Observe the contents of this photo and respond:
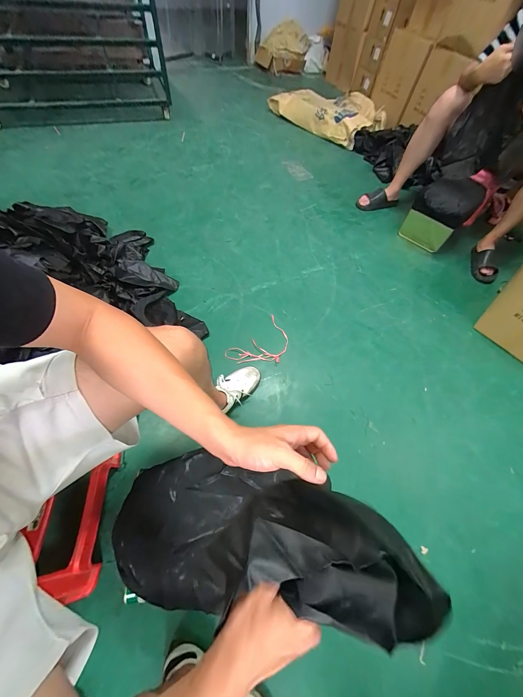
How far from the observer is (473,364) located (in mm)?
1077

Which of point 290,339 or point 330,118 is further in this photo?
point 330,118

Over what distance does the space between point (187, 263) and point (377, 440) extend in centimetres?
108.8

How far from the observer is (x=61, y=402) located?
1.235 ft

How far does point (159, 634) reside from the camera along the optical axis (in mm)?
592

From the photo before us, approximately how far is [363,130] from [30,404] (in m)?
2.450

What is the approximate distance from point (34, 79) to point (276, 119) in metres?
1.636

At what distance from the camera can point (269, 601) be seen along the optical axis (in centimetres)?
25.3

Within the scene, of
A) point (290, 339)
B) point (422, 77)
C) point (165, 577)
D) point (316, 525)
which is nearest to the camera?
point (316, 525)

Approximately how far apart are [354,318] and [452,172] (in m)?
0.958

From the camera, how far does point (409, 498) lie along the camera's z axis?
0.814 m

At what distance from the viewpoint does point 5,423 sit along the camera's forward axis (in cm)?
37.3

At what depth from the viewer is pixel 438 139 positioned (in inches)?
50.73

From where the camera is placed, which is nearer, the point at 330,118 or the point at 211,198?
the point at 211,198

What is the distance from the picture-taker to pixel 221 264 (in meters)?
1.233

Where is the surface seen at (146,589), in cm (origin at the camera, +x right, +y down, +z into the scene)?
(-21.1, 44.5, 47.8)

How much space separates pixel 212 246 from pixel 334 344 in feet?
2.512

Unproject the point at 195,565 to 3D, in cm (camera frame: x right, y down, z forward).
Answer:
(-12.5, 41.4, 49.5)

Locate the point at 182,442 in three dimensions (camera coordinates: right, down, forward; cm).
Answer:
(-25.2, 29.9, 82.8)

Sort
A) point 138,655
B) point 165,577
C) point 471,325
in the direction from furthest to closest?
point 471,325 > point 138,655 > point 165,577

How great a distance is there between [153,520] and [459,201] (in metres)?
1.610

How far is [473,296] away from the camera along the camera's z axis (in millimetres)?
1251

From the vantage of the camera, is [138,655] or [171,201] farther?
[171,201]
